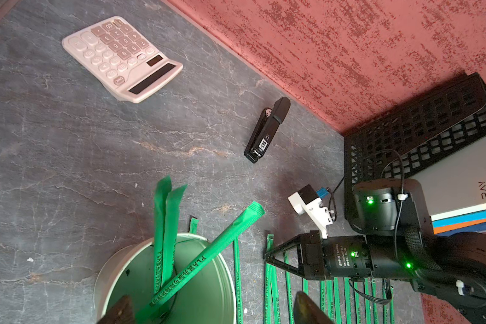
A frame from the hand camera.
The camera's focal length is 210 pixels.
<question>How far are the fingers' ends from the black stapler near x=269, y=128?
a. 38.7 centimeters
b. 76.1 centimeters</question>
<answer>a</answer>
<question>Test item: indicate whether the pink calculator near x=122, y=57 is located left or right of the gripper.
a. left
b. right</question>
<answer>a</answer>
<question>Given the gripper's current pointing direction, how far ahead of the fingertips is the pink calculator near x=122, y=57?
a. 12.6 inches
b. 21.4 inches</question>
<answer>a</answer>
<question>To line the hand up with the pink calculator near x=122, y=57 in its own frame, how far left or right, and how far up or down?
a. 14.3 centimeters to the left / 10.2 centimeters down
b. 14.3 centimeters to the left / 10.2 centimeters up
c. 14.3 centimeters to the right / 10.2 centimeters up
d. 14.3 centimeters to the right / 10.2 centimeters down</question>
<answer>b</answer>
